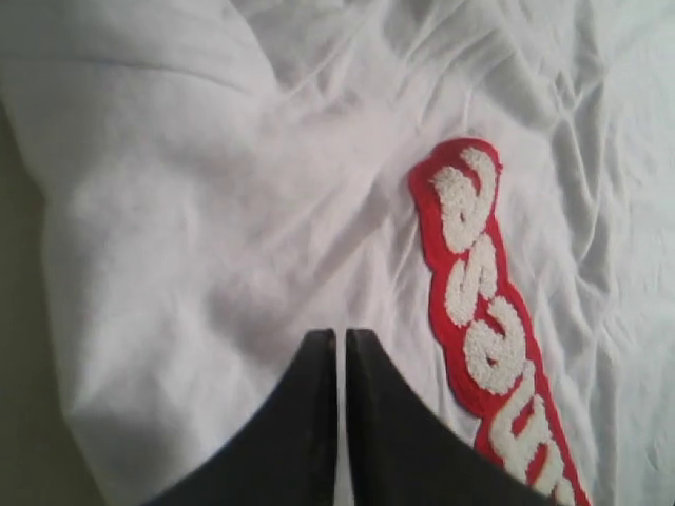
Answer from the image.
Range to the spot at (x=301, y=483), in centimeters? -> 6.2
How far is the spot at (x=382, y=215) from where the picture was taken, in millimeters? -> 193
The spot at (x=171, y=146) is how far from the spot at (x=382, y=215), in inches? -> 3.4
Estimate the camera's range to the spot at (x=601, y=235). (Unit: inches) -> 12.5
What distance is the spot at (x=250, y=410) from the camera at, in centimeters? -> 15.2
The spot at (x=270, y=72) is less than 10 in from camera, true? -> yes
